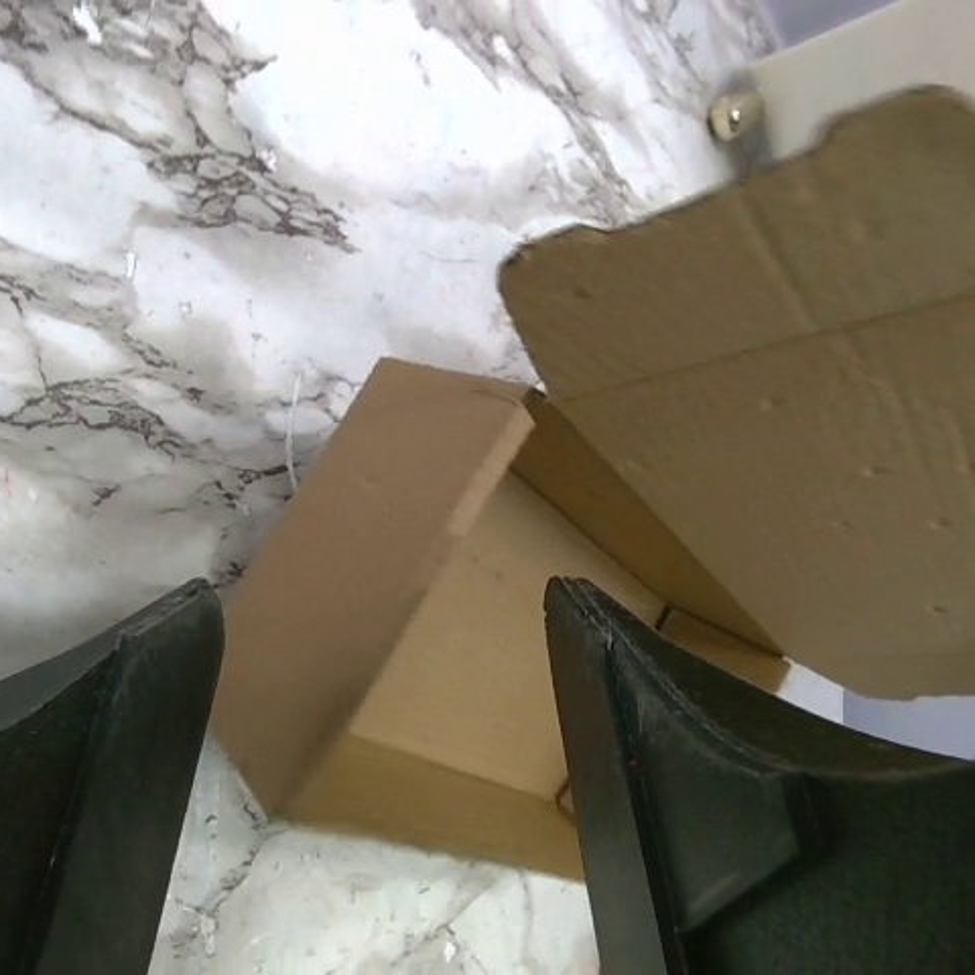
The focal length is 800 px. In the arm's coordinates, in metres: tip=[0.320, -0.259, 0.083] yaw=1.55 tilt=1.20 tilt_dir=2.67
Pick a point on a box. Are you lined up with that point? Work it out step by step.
Box: at (435, 644)
Where the gripper would land, going straight down: (357, 597)
Offset right in the picture ≈ 0.074 m
Offset up in the picture ≈ -0.014 m
Picture right, in the arm's axes = (cos(yaw), sin(yaw)) = (cos(1.55), sin(1.55)) = (0.021, 1.000)
Picture up, in the arm's axes = (-sin(yaw), cos(yaw)) = (-1.000, 0.021)
Move = offset right * picture right + offset up * picture up = 0.074 * (0.021, 1.000) + (-0.014) * (-1.000, 0.021) = (0.016, 0.074) m
Goal = tip + move = (0.320, -0.259) + (0.016, 0.074) = (0.336, -0.185) m
Length of the move = sqrt(0.016^2 + 0.074^2) = 0.076 m
Lined up (within 0.02 m)? 0.076 >= 0.02, so no
